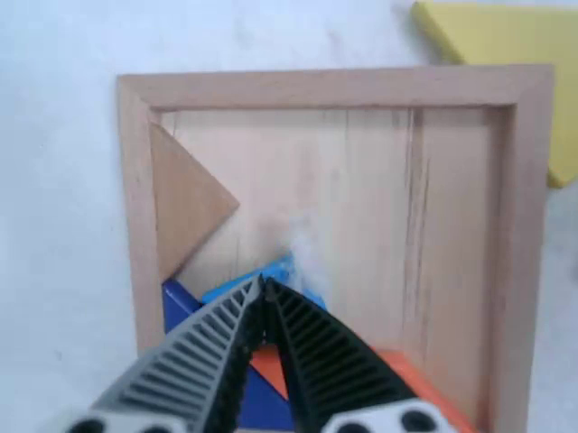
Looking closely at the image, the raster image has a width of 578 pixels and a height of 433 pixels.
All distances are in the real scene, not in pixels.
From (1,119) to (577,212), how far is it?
0.193 metres

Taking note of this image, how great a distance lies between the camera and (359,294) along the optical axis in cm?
14.1

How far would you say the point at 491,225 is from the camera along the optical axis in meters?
0.133

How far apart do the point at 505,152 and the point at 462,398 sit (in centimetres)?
8.5

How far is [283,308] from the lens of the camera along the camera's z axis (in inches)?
4.43

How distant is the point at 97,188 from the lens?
14.1 cm

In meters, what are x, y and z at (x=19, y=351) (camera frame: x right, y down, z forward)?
(-0.100, 0.049, 0.151)

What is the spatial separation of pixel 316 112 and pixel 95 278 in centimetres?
9.6

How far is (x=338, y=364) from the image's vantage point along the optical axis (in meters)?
0.093

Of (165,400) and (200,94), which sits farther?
(200,94)

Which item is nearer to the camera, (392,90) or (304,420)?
(304,420)

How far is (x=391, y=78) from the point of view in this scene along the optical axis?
129mm

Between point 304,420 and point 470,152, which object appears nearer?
point 304,420

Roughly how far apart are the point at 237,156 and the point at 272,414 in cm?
9.2

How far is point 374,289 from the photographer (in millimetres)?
141

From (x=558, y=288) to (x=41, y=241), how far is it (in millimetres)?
176

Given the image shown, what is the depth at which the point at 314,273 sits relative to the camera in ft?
0.464

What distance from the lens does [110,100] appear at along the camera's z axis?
13.7cm

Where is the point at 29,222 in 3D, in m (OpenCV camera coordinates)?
(-0.091, 0.001, 0.144)

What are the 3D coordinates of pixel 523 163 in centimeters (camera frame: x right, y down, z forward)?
(7.4, -1.8, 12.9)

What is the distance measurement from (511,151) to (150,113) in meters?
0.118
